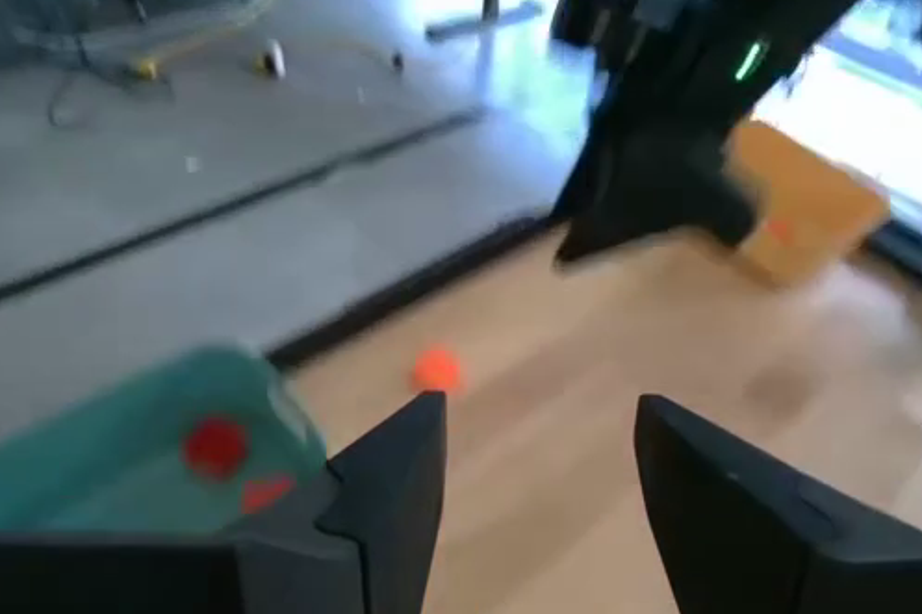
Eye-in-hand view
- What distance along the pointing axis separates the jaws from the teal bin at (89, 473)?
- Approx. 0.231 m.
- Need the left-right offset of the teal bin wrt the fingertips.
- Left by 0.264 m.
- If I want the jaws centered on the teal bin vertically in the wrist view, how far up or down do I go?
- Down by 0.170 m.
